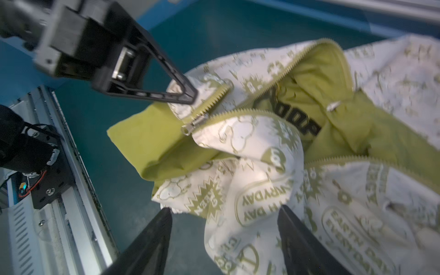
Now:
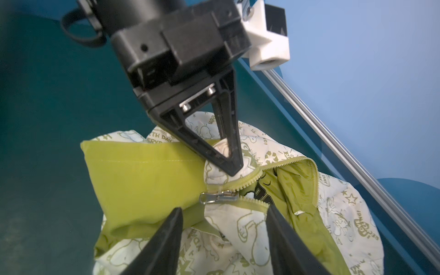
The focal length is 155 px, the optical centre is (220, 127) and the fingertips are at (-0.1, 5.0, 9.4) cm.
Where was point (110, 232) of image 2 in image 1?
[143, 178]
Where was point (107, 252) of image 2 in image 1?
[156, 193]
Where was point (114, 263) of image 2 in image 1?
[163, 198]
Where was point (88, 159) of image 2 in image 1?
[113, 140]
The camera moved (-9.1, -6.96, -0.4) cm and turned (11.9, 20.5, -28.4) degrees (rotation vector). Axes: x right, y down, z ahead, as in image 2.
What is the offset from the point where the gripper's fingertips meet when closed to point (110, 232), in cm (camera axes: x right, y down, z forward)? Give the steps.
Same point in image 1: (143, 178)
Lens distortion: small
Corrected for the turn = (143, 178) rotated by (-11.9, -20.5, 28.4) degrees = (9, 160)
Parallax in x = 9 - 110 = -101 px
Pixels from centre = 9 - 220 = -211 px
Depth = (focal length × move right - pixels from centre × move ahead) / parallax = (155 × (-9.1) - (-211) × (-0.4)) / (-101) = (-1410.5 - 84.4) / (-101) = -1494.9 / (-101) = 14.8 cm
Right of the camera ≈ -10.6 cm
Down from the camera ≈ 9.5 cm
Offset = (right, down, depth) - fingertips = (-10.6, 9.5, 14.8) - (-0.1, 5.0, 9.4) = (-10.5, 4.5, 5.4) cm
Would closing now pinch that exact spot? no
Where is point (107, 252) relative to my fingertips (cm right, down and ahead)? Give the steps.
Same point in image 1: (156, 193)
Lens distortion: small
Corrected for the turn = (156, 193) rotated by (-11.9, -20.5, 28.4) degrees = (15, 188)
Parallax in x = 15 - 107 = -92 px
Pixels from centre = 15 - 220 = -205 px
Depth = (focal length × move right - pixels from centre × move ahead) / parallax = (155 × (-9.1) - (-205) × (-0.4)) / (-92) = (-1410.5 - 82) / (-92) = -1492.5 / (-92) = 16.2 cm
Right of the camera ≈ -11.9 cm
Down from the camera ≈ 12.3 cm
Offset = (right, down, depth) - fingertips = (-11.9, 12.3, 16.2) - (-0.1, 5.0, 9.4) = (-11.8, 7.3, 6.8) cm
Would closing now pinch that exact spot? no
